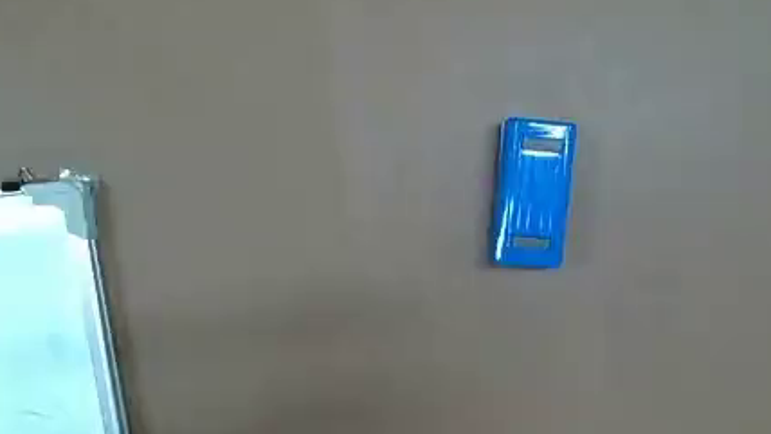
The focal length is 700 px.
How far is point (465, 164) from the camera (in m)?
0.545
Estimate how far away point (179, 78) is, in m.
0.537
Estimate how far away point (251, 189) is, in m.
0.549
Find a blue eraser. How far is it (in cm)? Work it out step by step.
Position in the image: (535, 150)
Edge pixels: (524, 268), (540, 119)
Apparent size = √((540 − 524)² + (268 − 119)²) = 150 px
True size ≈ 11.0 cm
Distance from the camera = focal length × true size ÷ apparent size = 700 × 11.0 ÷ 150 = 51.3 cm
